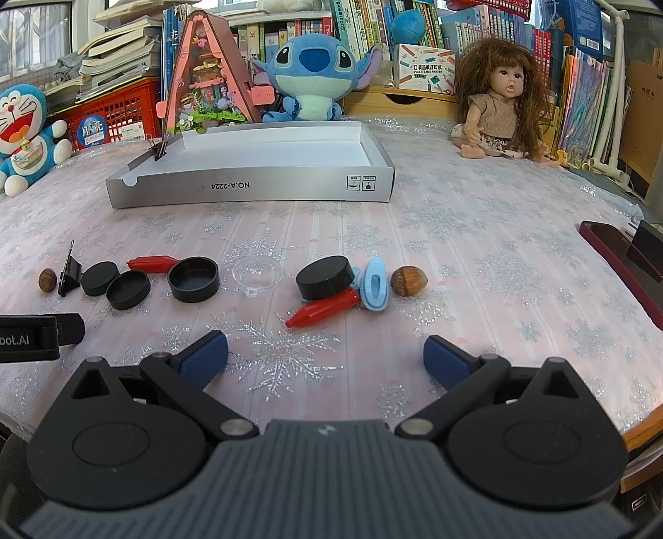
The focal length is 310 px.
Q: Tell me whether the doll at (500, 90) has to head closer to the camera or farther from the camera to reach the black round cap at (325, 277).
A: closer
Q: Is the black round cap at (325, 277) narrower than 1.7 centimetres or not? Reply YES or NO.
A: NO
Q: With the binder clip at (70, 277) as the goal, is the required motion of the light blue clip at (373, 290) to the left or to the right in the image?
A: left
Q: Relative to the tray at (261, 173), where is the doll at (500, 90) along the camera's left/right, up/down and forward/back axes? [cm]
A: right 36.2 centimetres, up 22.0 centimetres, forward 14.7 centimetres
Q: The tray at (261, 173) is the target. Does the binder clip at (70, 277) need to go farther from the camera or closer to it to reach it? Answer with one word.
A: farther
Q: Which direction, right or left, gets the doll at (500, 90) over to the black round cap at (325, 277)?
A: left
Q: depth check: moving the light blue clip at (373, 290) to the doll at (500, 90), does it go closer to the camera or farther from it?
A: farther
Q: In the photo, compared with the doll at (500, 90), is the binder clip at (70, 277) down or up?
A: down
